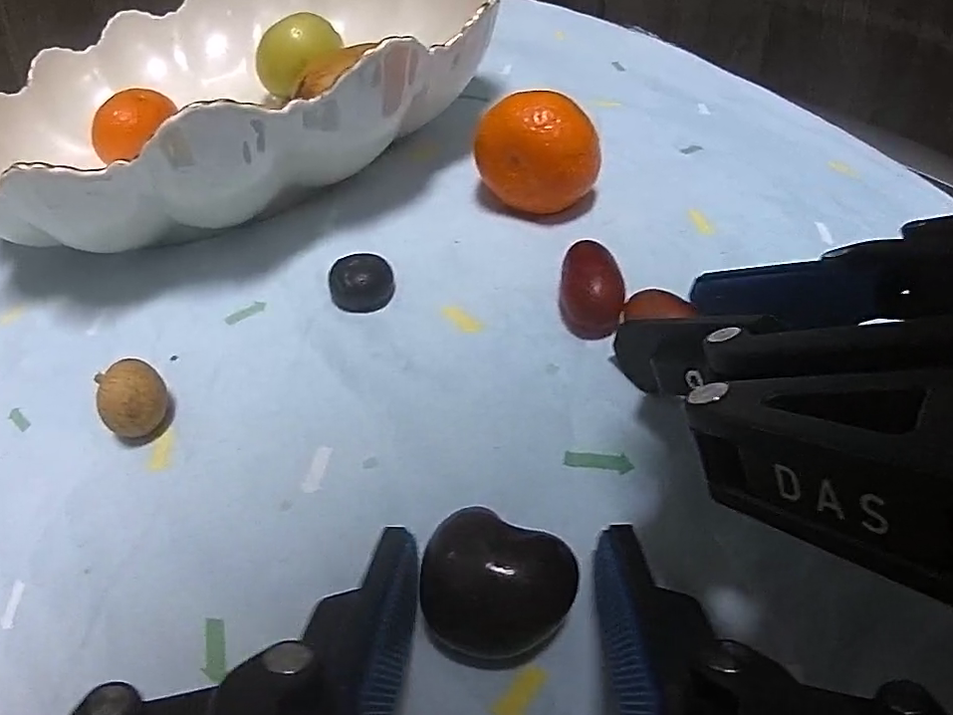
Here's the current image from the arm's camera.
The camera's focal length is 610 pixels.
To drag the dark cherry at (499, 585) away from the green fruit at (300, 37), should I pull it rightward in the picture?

Yes.

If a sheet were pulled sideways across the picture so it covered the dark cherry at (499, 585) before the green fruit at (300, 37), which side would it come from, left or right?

Right.

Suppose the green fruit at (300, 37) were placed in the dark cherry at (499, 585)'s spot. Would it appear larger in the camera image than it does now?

Yes.

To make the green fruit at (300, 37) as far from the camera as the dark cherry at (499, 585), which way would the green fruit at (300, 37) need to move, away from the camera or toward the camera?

Toward the camera.

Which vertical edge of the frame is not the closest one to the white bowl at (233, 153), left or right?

Right.

